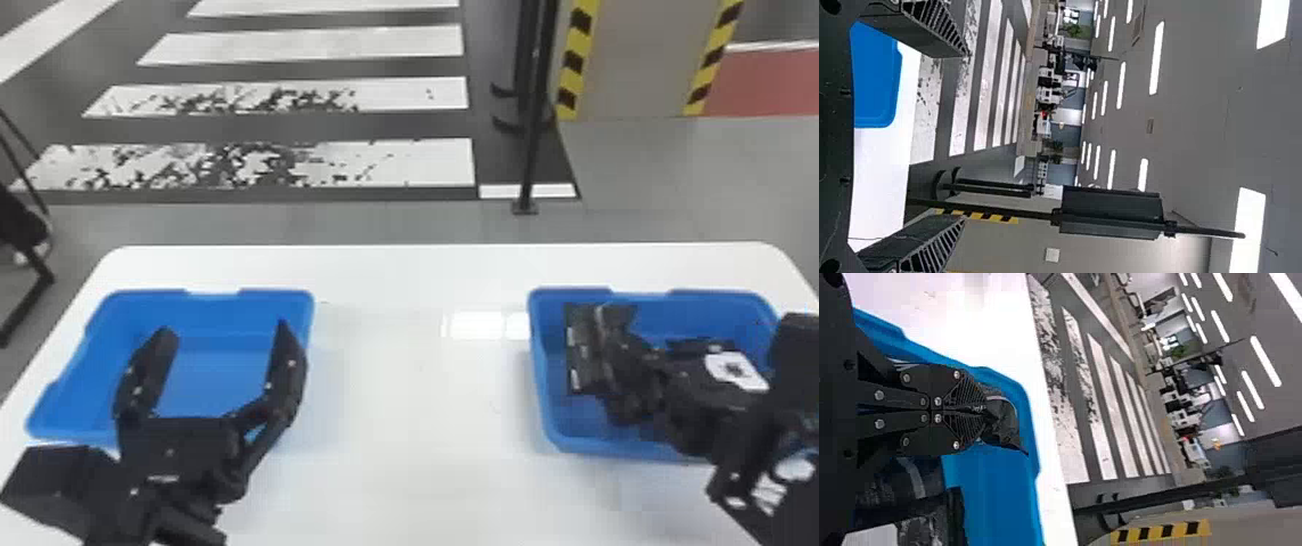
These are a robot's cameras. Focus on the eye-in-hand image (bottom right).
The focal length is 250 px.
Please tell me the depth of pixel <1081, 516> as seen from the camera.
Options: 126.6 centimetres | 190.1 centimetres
190.1 centimetres
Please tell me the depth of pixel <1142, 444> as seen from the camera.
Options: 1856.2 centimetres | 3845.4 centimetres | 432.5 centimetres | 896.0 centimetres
432.5 centimetres
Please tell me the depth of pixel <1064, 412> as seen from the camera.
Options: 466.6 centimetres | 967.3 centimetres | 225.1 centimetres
225.1 centimetres
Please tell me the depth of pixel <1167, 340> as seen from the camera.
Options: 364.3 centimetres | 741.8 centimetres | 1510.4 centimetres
741.8 centimetres
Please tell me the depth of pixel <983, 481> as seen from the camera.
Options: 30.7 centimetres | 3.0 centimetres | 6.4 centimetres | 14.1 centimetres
30.7 centimetres
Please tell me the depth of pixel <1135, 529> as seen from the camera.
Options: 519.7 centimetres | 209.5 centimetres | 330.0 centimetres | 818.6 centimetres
209.5 centimetres
